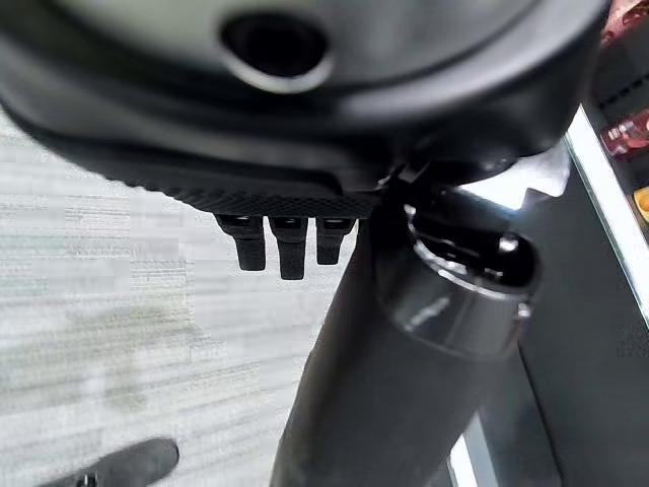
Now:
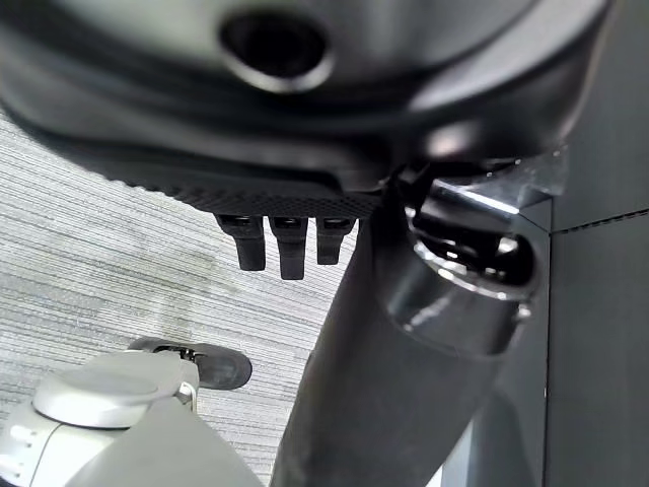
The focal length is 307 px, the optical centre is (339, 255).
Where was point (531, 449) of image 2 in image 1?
[539, 365]
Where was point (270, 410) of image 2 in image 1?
hidden
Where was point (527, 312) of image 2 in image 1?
on the gripper
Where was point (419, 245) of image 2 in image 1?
moved
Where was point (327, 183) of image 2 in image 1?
on the gripper
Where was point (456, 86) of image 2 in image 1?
on the gripper
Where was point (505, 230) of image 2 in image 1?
on the gripper
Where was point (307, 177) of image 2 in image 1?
on the gripper
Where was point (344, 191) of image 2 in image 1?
on the gripper
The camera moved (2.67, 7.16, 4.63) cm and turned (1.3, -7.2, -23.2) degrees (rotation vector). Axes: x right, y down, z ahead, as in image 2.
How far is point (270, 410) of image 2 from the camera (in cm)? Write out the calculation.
In image 1: hidden, so can't triangulate
Depth by eye ≈ 60.8 cm
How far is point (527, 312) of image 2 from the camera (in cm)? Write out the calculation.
In image 1: it moves with the camera, so can't triangulate
Depth by eye ≈ 7.8 cm
